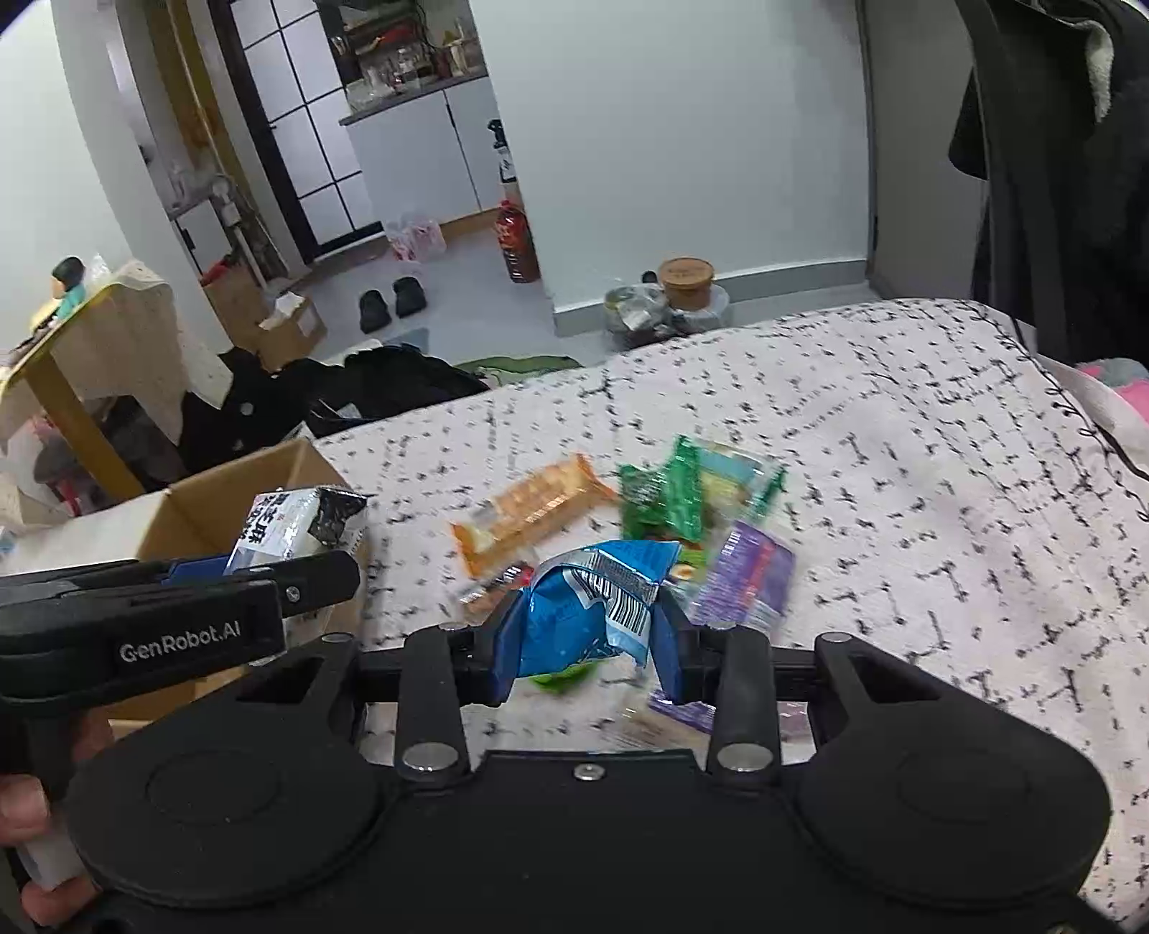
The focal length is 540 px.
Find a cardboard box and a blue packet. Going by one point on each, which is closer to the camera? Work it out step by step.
Cardboard box: at (237, 299), depth ≈ 154.6 cm
Blue packet: at (588, 598), depth ≈ 12.9 cm
Compare the depths: 12.9 < 154.6
Closer to the camera: blue packet
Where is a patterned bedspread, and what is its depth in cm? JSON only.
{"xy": [963, 523], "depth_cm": 24.3}
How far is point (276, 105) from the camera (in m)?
2.052
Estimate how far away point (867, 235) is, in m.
1.252
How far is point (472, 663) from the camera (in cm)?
9.1
